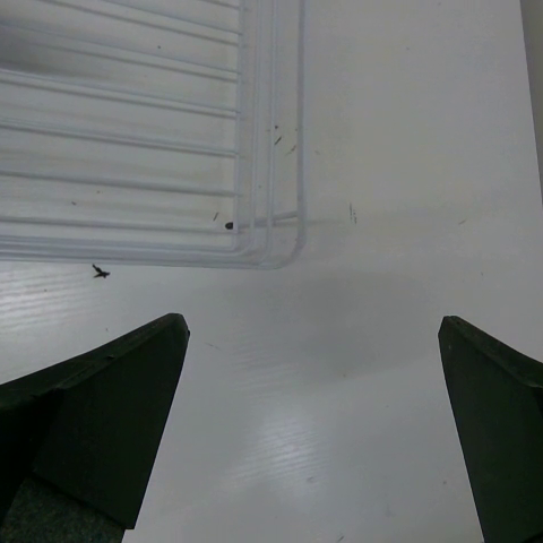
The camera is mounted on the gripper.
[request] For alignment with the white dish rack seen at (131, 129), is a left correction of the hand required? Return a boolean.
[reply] True
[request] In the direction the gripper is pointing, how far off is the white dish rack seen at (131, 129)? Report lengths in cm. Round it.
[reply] ~19cm.
